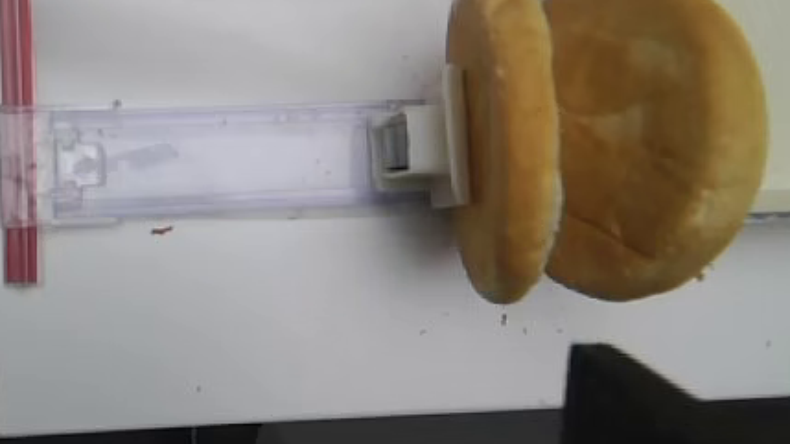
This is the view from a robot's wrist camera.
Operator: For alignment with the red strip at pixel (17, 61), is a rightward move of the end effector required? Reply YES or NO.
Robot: NO
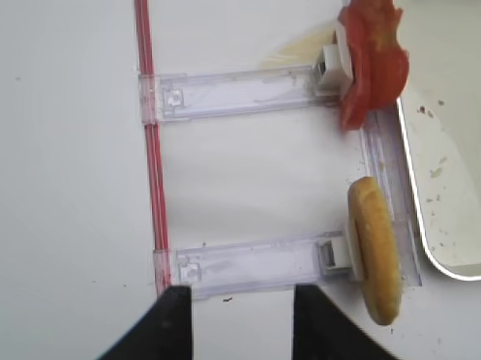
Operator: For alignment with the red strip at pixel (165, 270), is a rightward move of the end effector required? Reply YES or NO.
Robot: NO
